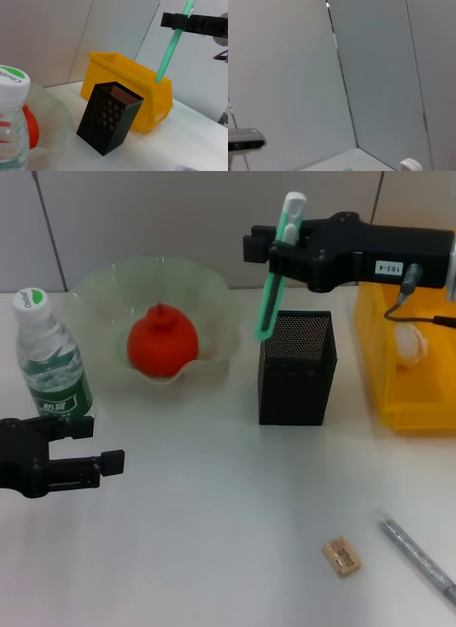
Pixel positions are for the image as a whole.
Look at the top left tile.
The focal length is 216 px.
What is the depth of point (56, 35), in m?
0.488
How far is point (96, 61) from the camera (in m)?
0.521
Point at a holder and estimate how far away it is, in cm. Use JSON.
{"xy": [108, 115], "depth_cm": 37.3}
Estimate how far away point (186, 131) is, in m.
0.624
